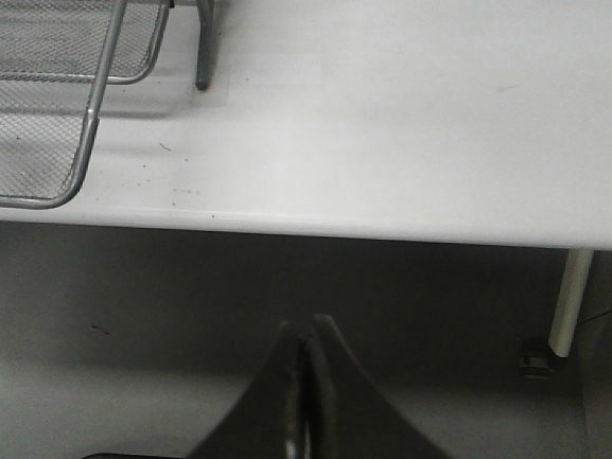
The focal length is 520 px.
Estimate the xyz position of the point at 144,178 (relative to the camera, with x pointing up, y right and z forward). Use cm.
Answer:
(3.9, -12.3, 39.7)

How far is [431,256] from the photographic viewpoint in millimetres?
1108

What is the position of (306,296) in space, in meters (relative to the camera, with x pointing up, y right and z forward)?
(-0.139, 0.000, 1.090)

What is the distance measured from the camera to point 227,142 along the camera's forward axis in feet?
1.327

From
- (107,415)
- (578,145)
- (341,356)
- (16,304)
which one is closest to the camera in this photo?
(341,356)

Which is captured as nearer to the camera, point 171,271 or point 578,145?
point 578,145

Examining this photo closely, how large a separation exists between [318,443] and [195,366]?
1.024 metres

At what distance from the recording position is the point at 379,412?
0.075 m

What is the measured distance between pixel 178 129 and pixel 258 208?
94 millimetres

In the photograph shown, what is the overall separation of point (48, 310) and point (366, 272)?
0.674 m

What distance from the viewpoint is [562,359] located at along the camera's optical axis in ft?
3.334

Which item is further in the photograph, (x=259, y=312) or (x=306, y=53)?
(x=259, y=312)

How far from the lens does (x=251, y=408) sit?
0.256 ft

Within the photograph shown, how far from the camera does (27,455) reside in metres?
1.015

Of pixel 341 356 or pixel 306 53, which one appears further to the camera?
pixel 306 53

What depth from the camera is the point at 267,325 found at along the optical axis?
107.4 cm

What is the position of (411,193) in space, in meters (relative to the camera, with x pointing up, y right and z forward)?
(0.027, 0.077, 0.384)

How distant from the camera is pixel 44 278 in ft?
3.706

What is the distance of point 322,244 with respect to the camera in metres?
1.116

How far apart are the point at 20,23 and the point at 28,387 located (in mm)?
850

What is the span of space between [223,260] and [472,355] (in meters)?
0.540

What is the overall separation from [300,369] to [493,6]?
437 mm

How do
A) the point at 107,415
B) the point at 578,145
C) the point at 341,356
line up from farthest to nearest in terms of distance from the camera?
the point at 107,415, the point at 578,145, the point at 341,356
